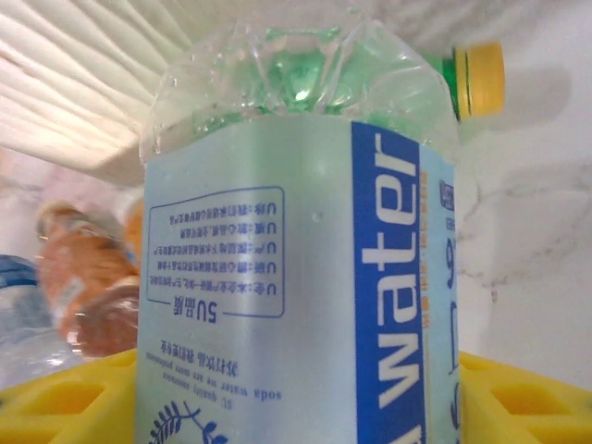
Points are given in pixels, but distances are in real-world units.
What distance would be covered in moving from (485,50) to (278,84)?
0.12 m

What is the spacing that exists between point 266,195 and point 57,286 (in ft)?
0.67

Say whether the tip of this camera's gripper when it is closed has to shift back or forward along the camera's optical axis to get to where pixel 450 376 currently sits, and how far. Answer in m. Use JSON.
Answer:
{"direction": "back", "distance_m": 0.027}

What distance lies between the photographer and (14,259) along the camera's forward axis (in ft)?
0.94

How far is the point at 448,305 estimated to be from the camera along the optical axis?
6.7 centimetres

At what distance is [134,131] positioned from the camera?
0.770 ft

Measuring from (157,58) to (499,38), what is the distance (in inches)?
7.38

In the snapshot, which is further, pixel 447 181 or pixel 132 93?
pixel 132 93

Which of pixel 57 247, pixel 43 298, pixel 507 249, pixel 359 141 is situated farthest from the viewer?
pixel 43 298

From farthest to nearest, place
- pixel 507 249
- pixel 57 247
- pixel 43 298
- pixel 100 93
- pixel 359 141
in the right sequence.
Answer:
1. pixel 43 298
2. pixel 57 247
3. pixel 100 93
4. pixel 507 249
5. pixel 359 141

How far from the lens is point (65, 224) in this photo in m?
0.26

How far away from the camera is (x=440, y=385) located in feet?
0.21

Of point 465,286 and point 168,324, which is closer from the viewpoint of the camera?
point 168,324

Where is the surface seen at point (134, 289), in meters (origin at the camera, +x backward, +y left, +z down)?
(-0.208, 0.093, 0.037)

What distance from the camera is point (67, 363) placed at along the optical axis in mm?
240

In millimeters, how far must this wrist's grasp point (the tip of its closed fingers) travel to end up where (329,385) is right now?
45

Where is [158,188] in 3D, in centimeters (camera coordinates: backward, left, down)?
(-7.1, 2.7, -0.7)

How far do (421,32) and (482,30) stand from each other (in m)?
0.03

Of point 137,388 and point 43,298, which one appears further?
point 43,298

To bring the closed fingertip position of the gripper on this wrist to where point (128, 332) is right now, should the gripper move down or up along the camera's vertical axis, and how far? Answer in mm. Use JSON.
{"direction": "down", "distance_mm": 29}

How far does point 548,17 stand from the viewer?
18.3cm

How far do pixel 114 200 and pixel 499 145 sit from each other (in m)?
0.29

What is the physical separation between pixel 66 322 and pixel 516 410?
0.679 ft

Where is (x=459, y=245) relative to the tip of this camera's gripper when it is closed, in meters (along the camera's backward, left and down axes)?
(-0.079, -0.077, -0.026)

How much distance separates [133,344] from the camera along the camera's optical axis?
8.81 inches

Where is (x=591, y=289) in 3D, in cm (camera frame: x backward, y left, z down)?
(-14.5, -11.9, 2.6)

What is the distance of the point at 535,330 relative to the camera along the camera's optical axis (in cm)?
15.0
